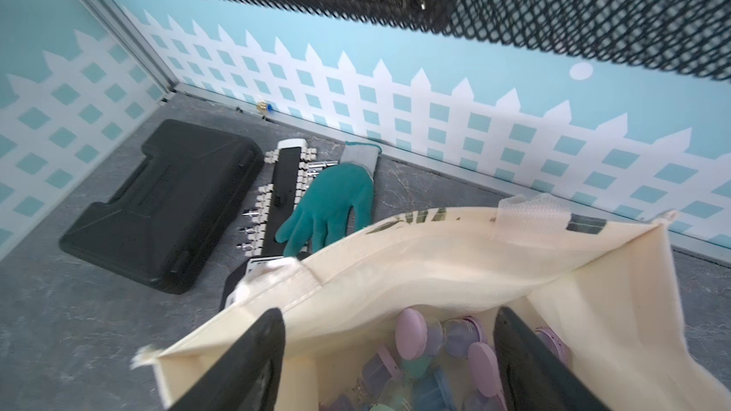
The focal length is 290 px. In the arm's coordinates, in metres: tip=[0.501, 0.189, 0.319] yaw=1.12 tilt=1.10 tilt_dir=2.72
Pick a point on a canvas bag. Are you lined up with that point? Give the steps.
Canvas bag: pixel (372, 276)
Going straight down, the gripper lands at: (407, 376)
Offset right in the image ≈ -0.021 m
Offset up in the image ≈ 0.051 m
Image right, in the arm's axes = (cos(yaw), sin(yaw)) = (cos(1.12), sin(1.12)) = (0.436, 0.900)
Image up, in the arm's axes = (-sin(yaw), cos(yaw)) = (-0.900, 0.436)
Move = offset right × image right + offset up × image up = -0.021 × (0.436, 0.900) + 0.051 × (-0.900, 0.436) = (-0.055, 0.003) m
Goal = tip + move = (0.501, 0.189) + (-0.055, 0.003) = (0.446, 0.192) m
Length of the move = √((-0.055)² + 0.003²) = 0.055 m
Lined up (within 0.02 m)? 0.055 ≥ 0.02, so no
